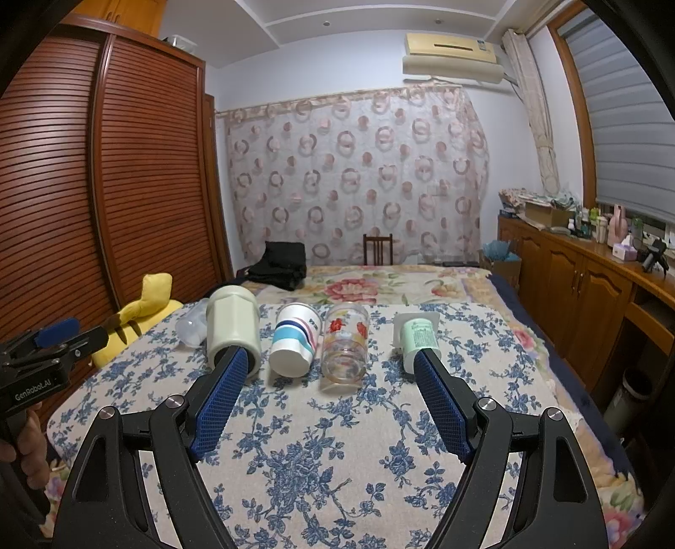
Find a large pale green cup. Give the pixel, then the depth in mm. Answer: (232, 327), 306 millimetres
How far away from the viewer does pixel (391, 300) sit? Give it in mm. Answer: 1100 millimetres
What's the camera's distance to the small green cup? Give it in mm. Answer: 285 millimetres
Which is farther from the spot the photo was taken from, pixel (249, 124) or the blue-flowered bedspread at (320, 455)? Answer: pixel (249, 124)
